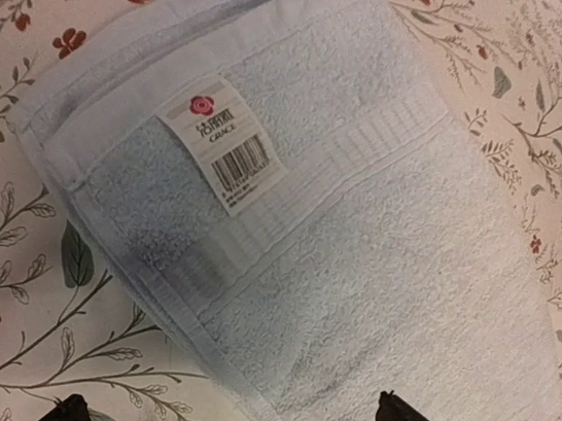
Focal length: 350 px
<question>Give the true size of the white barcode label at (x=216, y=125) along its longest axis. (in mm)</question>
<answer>Measured along its longest side, the white barcode label at (x=216, y=125) is about 54 mm.</answer>
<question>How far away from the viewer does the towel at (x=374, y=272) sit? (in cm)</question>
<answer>The distance from the camera to the towel at (x=374, y=272) is 15 cm.</answer>
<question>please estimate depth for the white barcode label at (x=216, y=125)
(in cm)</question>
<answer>The depth of the white barcode label at (x=216, y=125) is 14 cm.</answer>
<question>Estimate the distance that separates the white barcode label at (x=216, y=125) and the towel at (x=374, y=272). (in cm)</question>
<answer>The distance of the white barcode label at (x=216, y=125) from the towel at (x=374, y=272) is about 9 cm.</answer>
